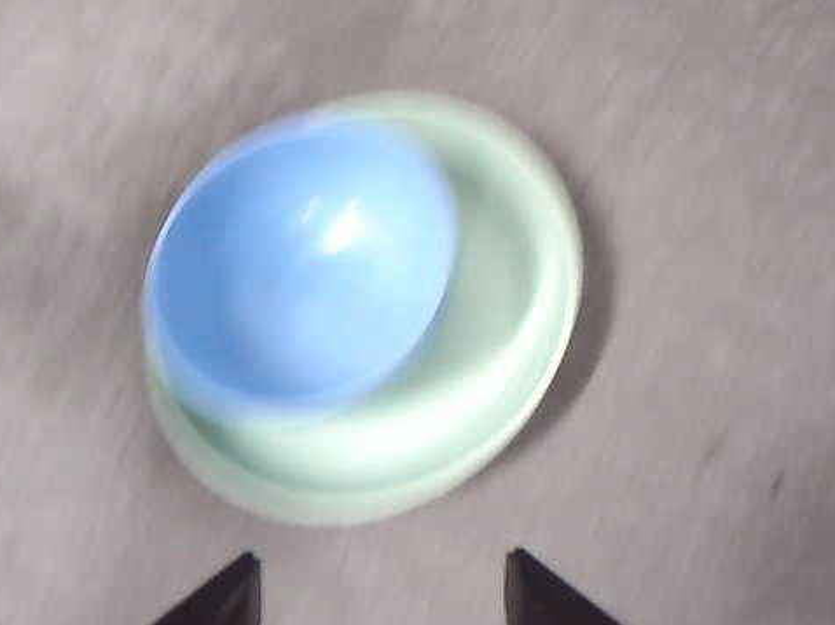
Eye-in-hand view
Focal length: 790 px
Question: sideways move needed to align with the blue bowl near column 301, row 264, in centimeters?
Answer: Left: 3.8 cm

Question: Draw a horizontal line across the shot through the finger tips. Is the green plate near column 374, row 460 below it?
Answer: Nope

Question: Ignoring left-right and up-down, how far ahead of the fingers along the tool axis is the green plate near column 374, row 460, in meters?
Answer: 0.204 m

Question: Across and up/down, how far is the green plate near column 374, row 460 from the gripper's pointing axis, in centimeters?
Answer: Left: 0.2 cm, then down: 8.1 cm

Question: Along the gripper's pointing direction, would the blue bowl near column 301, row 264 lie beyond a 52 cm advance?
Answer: Nope

